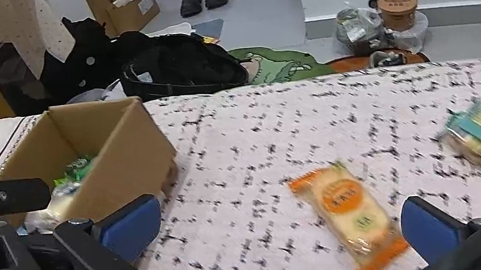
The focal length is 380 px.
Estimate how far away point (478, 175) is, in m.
0.27
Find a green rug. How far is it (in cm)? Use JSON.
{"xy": [268, 65], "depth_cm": 134.7}
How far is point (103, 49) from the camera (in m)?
1.44
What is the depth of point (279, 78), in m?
1.27
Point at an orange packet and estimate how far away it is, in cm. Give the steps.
Location: (340, 199)
Edges: (330, 229), (373, 198)
Size in the image = sqrt((373 - 330)**2 + (229 - 198)**2) = 53 px
Actual size ~ 3.8 cm
Distance from the camera = focal length * actual size / size in the image = 380 * 3.8 / 53 = 27.2 cm
